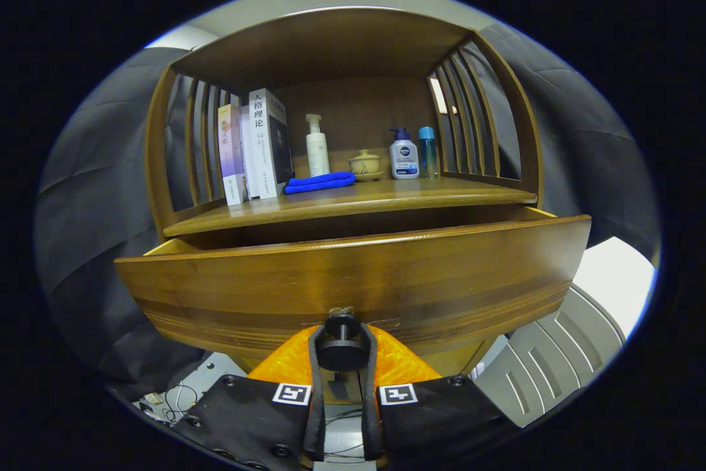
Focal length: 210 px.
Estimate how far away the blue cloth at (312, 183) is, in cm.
38.5
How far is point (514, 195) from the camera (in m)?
0.20
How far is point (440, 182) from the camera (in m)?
0.34
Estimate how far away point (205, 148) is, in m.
0.31
